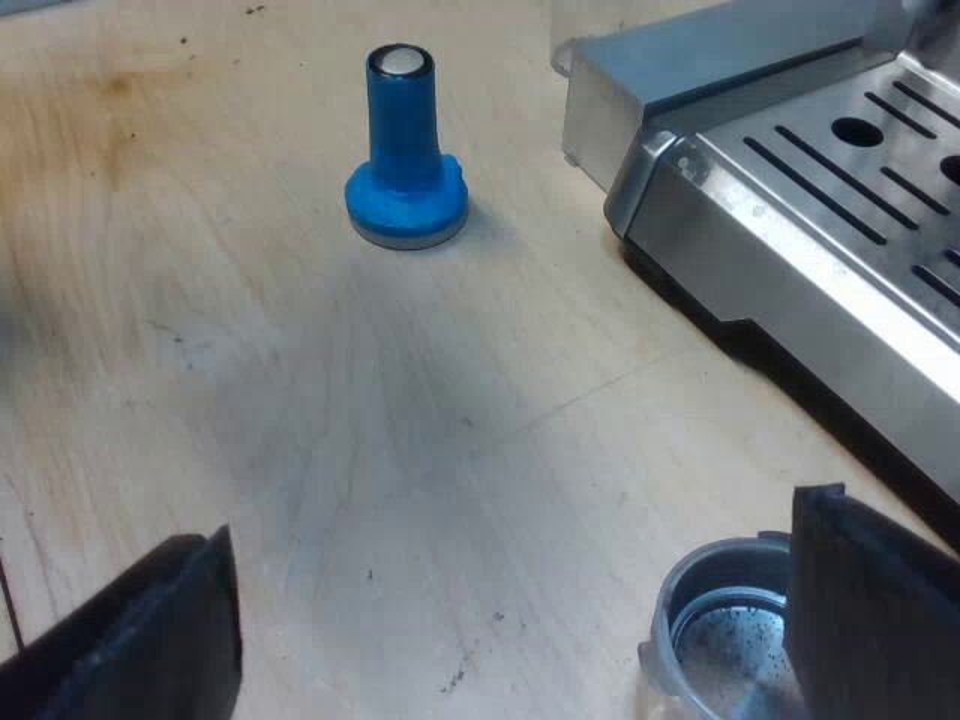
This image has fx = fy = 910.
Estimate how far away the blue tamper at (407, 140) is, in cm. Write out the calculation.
Actual size ~ 7.8 cm
Edge pixels: (407, 44), (407, 249)
Size in pixels = 249 - 44 = 205 px
Distance from the camera = focal length * actual size / size in pixels = 910 * 7.8 / 205 = 34.6 cm
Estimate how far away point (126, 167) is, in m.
0.401
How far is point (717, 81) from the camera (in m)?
0.373
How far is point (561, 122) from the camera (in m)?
0.440
